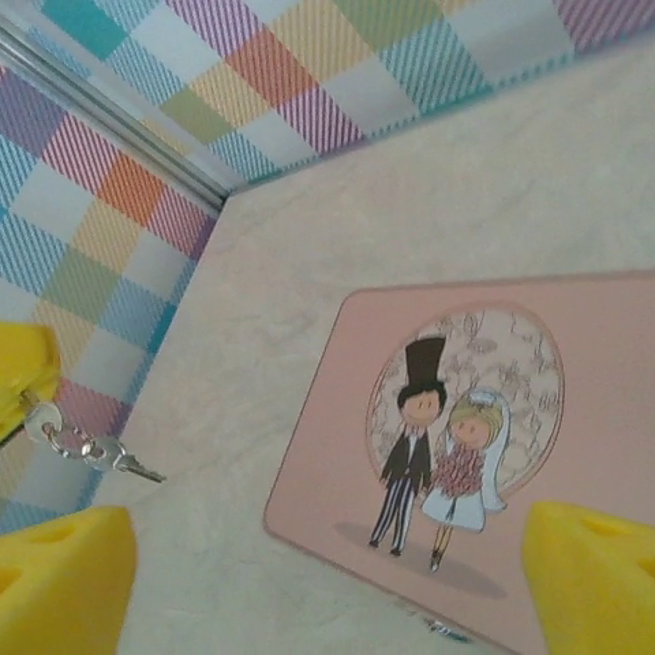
Aligning the TCP with the silver key at (x=104, y=453) requires a shift to the left.
The silver key at (x=104, y=453) lies ahead of the gripper tips, along the gripper axis, by 81 millimeters.
